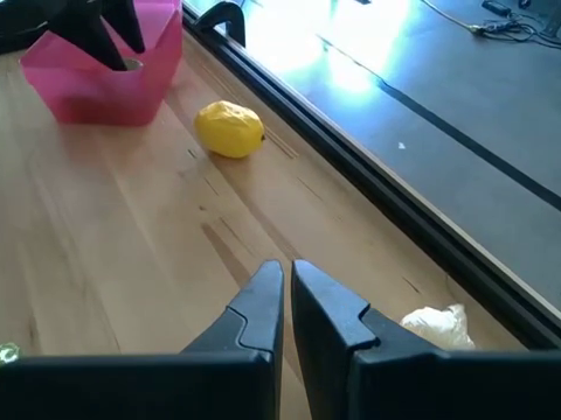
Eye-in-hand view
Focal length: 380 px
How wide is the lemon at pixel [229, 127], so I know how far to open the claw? I'd say 6.5 cm.
